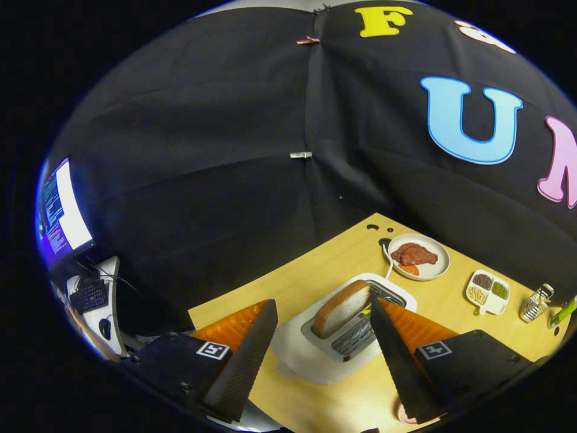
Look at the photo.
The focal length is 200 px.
**Question:** What's the depth of point (277, 109) in this frame? In inches, please. Round it.
**Answer:** 30

**Question:** Report the depth value at point (415, 328). In inches, please. Round it.
**Answer:** 3

**Question:** Work out how far point (231, 192) is from the camera's viewpoint. In inches, please. Round it.
**Answer:** 31

